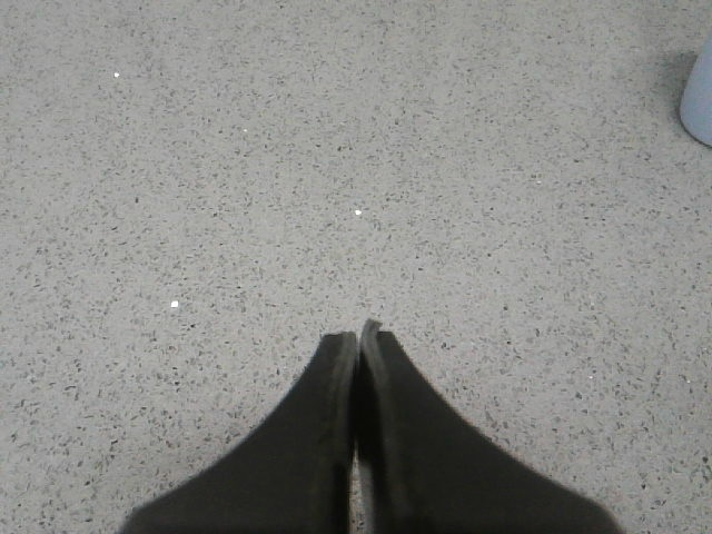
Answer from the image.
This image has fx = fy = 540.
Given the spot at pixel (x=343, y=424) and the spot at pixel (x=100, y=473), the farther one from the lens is the spot at pixel (x=100, y=473).
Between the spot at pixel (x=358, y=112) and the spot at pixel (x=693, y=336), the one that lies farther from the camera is the spot at pixel (x=358, y=112).
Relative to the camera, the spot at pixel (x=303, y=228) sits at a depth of 32.0 cm.
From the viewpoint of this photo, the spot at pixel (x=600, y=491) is 24.8 cm away.
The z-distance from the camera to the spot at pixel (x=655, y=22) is 42.0 cm.
